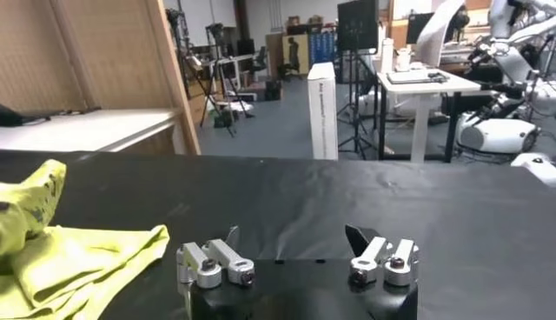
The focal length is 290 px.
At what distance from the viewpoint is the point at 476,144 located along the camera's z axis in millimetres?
2363

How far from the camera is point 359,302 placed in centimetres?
13.2

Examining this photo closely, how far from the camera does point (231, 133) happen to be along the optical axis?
3577mm

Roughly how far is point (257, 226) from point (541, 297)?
0.34m

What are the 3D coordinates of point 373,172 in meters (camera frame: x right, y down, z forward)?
(0.187, 0.016, 0.571)

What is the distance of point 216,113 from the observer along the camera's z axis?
436.8cm

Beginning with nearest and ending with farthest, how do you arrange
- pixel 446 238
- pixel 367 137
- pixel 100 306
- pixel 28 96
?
pixel 100 306, pixel 446 238, pixel 28 96, pixel 367 137

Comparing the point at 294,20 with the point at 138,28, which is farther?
the point at 294,20

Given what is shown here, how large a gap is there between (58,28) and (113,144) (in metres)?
1.52

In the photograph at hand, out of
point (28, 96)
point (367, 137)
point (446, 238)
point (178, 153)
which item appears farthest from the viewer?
point (367, 137)

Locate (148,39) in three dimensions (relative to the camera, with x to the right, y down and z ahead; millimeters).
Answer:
(-710, -679, 1545)

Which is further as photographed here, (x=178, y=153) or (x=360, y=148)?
(x=360, y=148)

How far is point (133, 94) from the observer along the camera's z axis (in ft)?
5.52

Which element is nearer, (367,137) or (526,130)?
(526,130)

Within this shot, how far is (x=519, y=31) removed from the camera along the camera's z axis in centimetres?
200.7

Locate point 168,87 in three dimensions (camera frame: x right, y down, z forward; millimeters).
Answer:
(-642, -444, 1642)

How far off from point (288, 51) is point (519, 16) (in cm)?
450.1

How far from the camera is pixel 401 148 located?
8.701 feet

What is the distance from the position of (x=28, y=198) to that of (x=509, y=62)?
2905 millimetres

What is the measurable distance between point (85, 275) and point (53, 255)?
2.38 inches

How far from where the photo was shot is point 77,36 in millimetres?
1592

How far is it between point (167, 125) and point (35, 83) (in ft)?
4.35

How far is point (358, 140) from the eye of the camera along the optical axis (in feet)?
7.78
